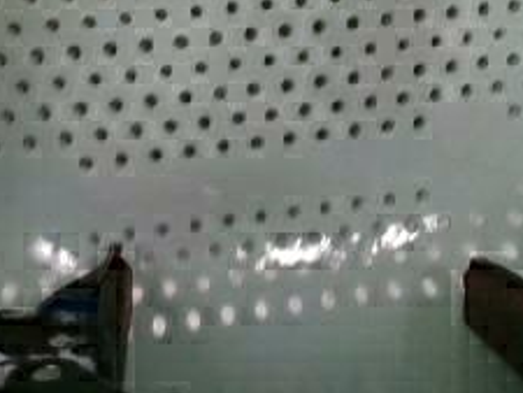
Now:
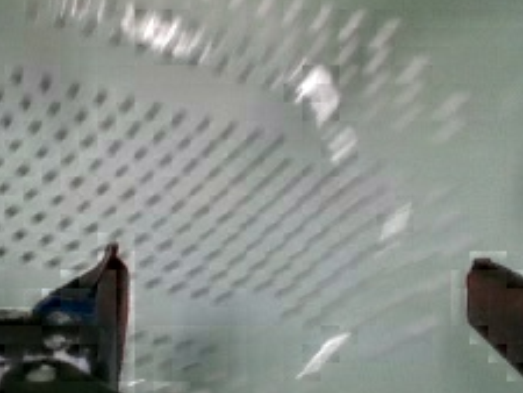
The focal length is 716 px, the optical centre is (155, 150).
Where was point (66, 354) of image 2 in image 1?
on the gripper
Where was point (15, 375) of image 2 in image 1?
on the gripper
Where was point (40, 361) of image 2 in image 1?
on the gripper
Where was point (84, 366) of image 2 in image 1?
on the gripper
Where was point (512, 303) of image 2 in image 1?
on the gripper
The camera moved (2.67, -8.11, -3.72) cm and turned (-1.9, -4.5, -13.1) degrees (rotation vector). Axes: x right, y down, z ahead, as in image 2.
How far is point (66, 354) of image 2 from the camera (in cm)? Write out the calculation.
Same point in image 1: it moves with the camera, so can't triangulate
Depth by eye ~ 10.9 cm
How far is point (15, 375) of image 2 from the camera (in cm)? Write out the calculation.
Same point in image 1: it moves with the camera, so can't triangulate
Depth by eye ~ 10.3 cm
